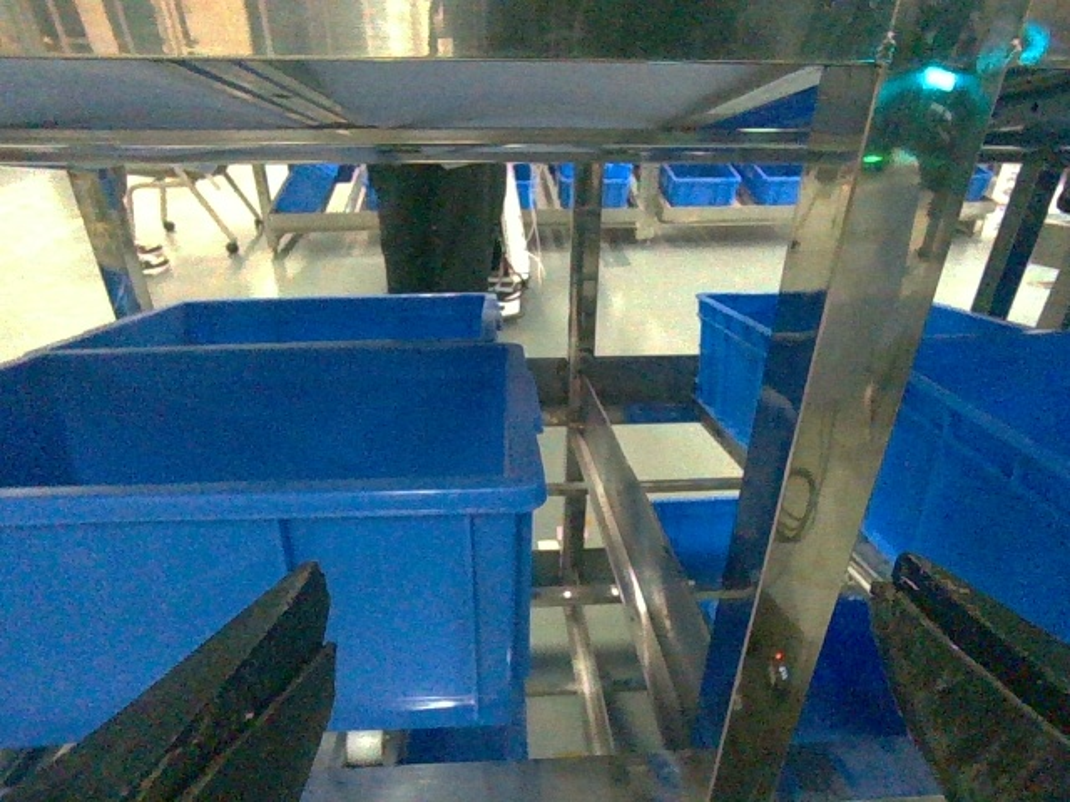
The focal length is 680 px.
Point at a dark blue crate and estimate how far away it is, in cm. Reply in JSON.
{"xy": [243, 318], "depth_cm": 95.8}
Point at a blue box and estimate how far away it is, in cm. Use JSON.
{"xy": [161, 525], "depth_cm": 35.1}
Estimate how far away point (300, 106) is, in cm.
34.1
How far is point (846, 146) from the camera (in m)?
0.204
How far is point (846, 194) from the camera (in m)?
0.207
